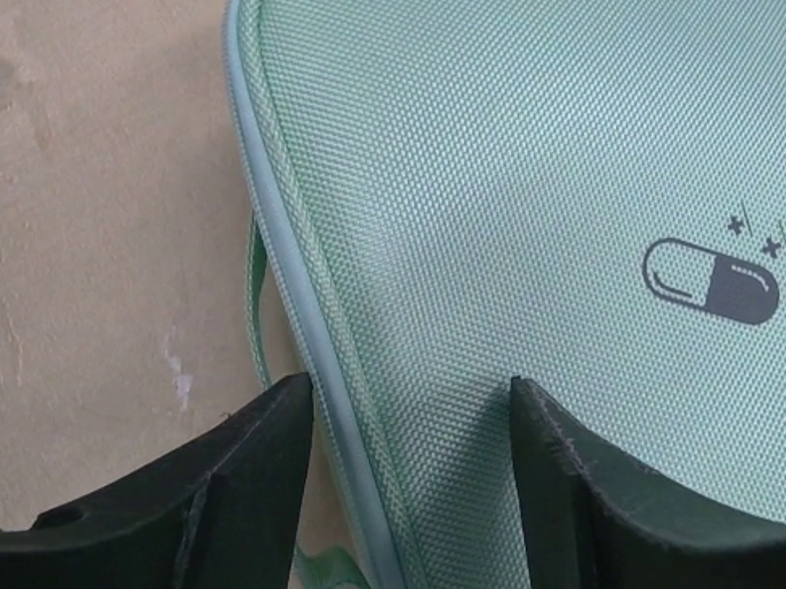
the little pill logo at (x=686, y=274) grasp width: 16 mm
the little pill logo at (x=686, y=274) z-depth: 164 mm
